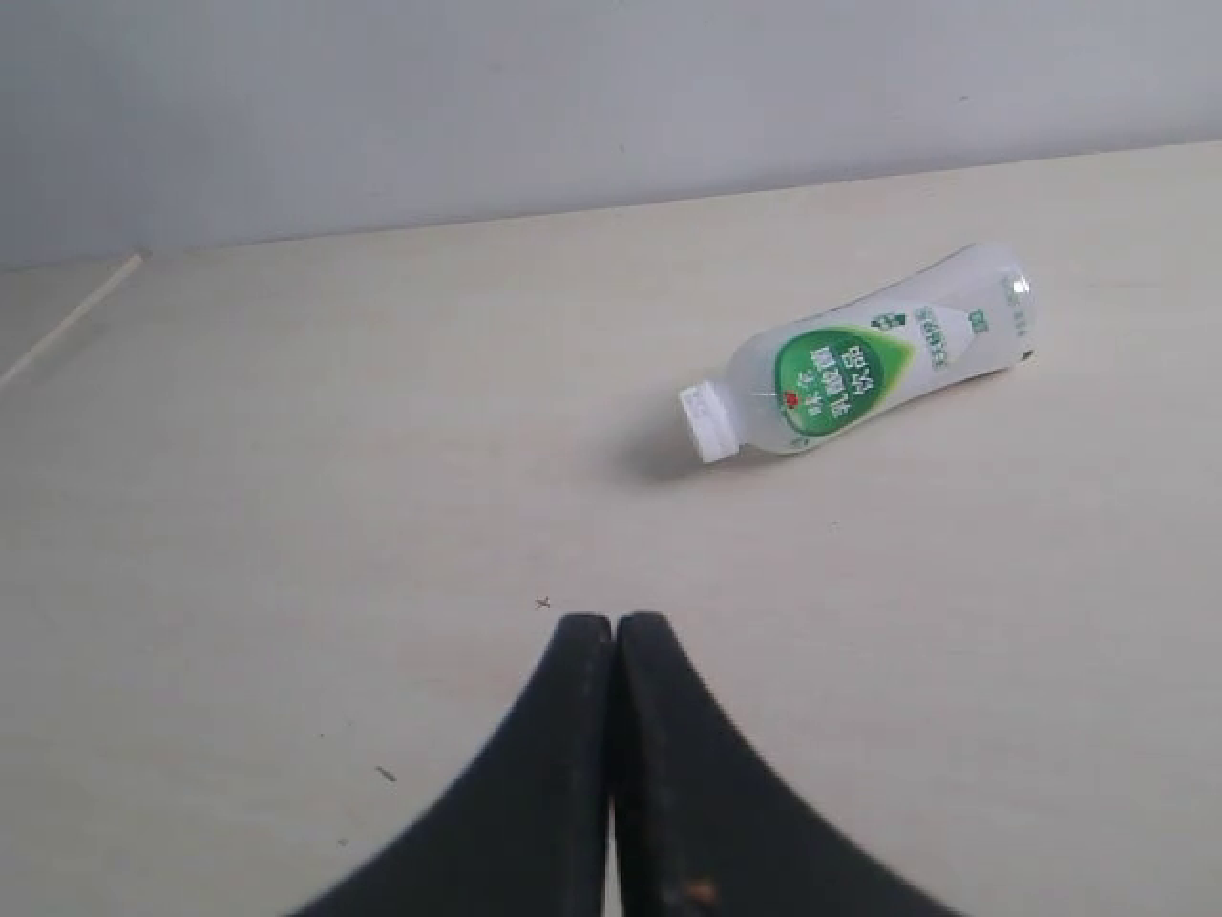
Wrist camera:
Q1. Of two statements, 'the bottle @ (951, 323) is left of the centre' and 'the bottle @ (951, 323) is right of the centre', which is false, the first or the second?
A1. the first

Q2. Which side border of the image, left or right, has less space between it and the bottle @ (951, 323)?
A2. right

